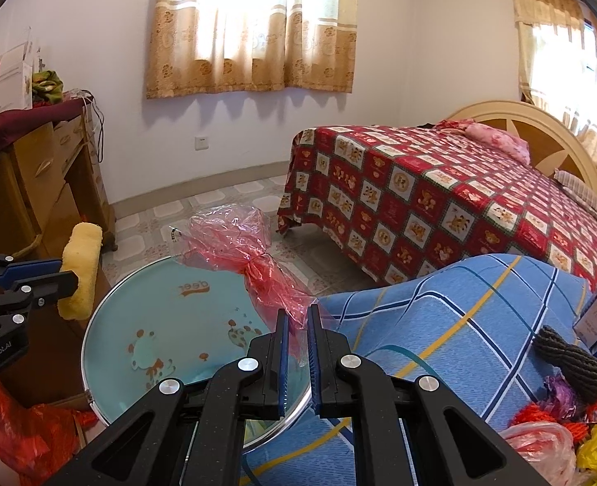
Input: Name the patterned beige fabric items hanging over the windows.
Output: curtains
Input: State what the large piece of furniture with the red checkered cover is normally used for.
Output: sleeping
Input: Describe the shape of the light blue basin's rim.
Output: round
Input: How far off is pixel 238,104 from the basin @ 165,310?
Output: 159.3 cm.
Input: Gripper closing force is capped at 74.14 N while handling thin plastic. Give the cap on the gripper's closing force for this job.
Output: 74.14 N
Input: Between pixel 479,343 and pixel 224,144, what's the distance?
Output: 175.6 cm.
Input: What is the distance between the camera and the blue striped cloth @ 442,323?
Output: 19.9 cm.
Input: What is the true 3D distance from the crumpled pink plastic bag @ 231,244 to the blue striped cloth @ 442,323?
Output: 19.3 cm.
